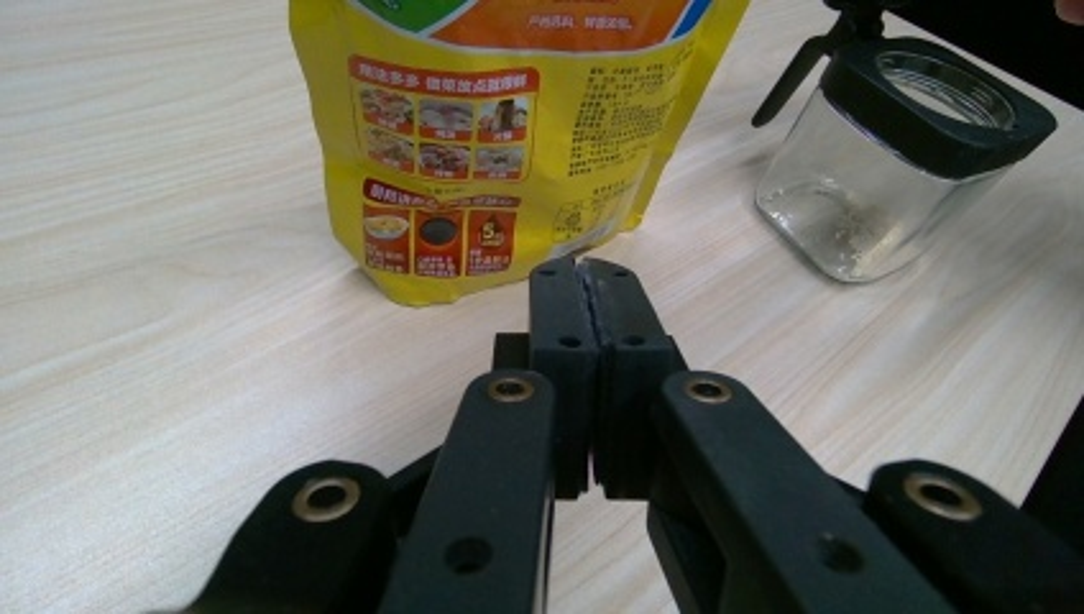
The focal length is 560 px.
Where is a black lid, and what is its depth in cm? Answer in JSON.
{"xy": [977, 144], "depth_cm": 19.5}
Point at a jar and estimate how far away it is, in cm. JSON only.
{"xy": [913, 131], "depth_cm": 20.4}
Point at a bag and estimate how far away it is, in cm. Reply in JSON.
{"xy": [502, 108], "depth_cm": 15.4}
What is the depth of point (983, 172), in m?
0.21
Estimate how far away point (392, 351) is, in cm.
19.5
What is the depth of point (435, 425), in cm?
18.1
